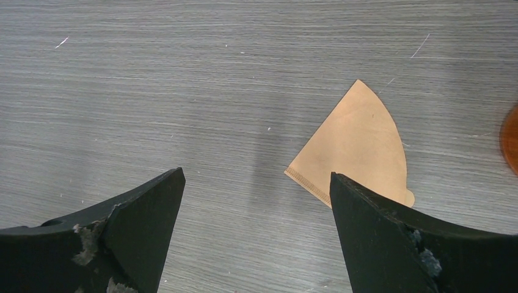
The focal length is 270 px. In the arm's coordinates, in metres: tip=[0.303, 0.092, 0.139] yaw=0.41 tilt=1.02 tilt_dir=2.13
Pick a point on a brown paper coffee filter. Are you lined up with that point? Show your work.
Brown paper coffee filter: pixel (360, 146)
Going straight down, the gripper lands at: (287, 178)
Offset right in the image ~ 0.072 m
Offset up in the image ~ 0.031 m
Image right, in the arm's axes = (cos(yaw), sin(yaw)) = (cos(0.41), sin(0.41)) = (0.917, 0.399)
Image up, in the arm's axes = (-sin(yaw), cos(yaw)) = (-0.399, 0.917)
Move = offset right * image right + offset up * image up = 0.072 * (0.917, 0.399) + 0.031 * (-0.399, 0.917) = (0.054, 0.057) m
New position = tip + move = (0.303, 0.092) + (0.054, 0.057) = (0.357, 0.149) m
Length of the move = sqrt(0.054**2 + 0.057**2) = 0.079 m
Lined up (within 0.02 m)? 0.079 >= 0.02, so no
